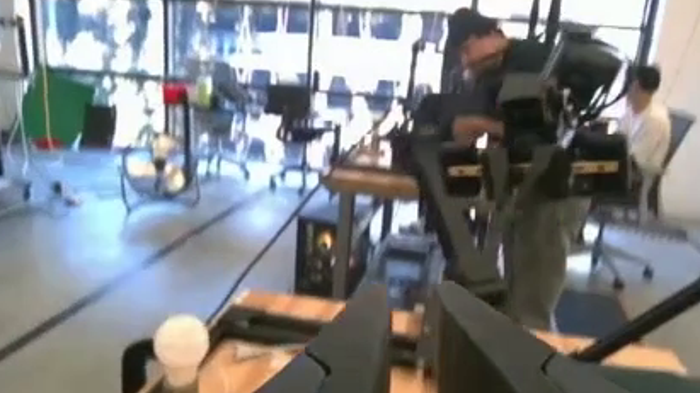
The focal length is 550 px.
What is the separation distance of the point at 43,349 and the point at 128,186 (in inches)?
95.02

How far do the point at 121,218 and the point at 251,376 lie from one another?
385.7 cm

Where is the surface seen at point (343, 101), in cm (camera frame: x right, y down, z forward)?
(-5.6, -82.6, 483.8)

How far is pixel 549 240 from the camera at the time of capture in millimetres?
2071

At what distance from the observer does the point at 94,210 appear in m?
4.400

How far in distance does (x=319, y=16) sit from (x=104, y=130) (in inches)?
87.18

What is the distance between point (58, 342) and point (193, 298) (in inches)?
28.13

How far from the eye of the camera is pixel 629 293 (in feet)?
10.815

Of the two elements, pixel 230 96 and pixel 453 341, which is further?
pixel 230 96

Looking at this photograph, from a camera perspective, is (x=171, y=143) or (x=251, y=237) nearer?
(x=251, y=237)

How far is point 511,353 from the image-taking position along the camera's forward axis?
2.88 inches

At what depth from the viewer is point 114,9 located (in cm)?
504.1

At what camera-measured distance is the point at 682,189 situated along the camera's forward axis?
4.268 m

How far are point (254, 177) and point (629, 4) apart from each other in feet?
11.483

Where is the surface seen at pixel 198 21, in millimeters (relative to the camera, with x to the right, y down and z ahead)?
(-1337, -1548, 4950)

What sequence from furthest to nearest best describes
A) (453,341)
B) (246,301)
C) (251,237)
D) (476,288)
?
1. (251,237)
2. (246,301)
3. (476,288)
4. (453,341)

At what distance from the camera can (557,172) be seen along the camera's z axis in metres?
0.542

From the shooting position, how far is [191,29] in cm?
497.7

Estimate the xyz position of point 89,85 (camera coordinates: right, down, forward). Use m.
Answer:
(-2.319, -0.983, 4.981)

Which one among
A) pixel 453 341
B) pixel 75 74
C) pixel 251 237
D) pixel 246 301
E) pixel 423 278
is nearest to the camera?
pixel 453 341

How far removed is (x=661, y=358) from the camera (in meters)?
0.838

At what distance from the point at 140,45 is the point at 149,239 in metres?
2.114

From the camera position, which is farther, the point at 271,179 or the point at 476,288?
the point at 271,179
